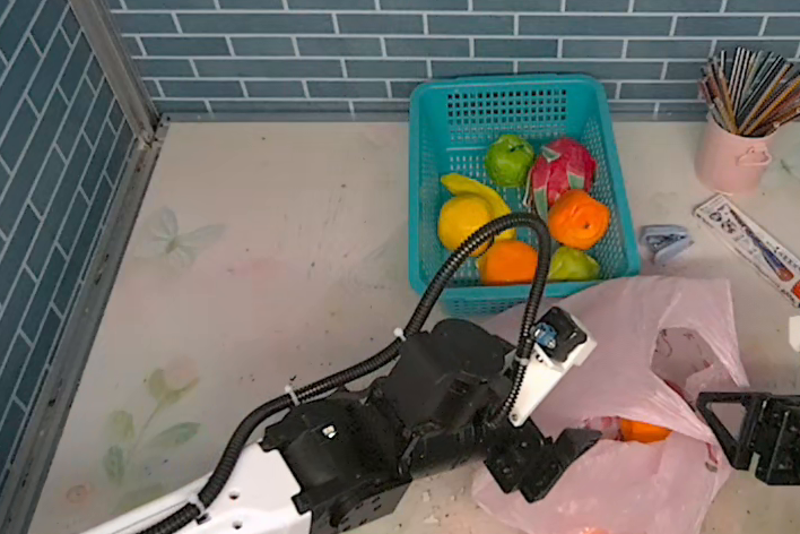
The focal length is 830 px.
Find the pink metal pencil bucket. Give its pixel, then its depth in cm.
(729, 163), 110.1 cm
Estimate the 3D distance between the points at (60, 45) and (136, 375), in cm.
42.9
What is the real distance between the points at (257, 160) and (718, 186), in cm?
65.7
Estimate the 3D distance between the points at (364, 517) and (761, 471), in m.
0.316
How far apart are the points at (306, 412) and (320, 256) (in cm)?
51.8
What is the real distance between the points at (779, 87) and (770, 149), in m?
0.081
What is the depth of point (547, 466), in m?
0.661
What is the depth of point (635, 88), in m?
1.221
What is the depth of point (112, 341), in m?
1.012
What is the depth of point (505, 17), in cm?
113.7
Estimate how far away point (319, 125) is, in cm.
125.1
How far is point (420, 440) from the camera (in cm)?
56.2
